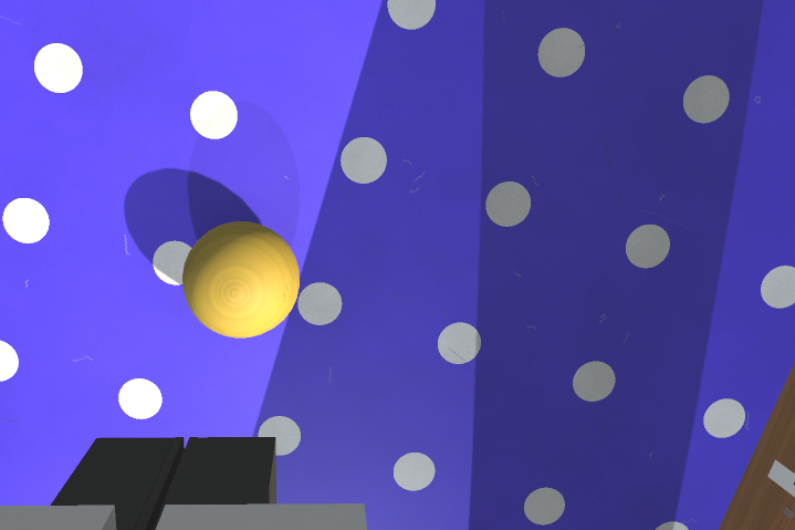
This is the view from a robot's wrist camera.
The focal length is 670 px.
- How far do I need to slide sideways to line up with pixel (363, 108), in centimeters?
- 3.6 cm to the right.
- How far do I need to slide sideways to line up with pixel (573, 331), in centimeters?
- 11.7 cm to the right.
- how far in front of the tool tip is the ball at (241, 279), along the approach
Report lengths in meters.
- 0.115 m.
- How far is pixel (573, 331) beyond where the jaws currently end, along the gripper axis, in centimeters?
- 15.5 cm.
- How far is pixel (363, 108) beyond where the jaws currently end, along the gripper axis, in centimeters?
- 15.5 cm.
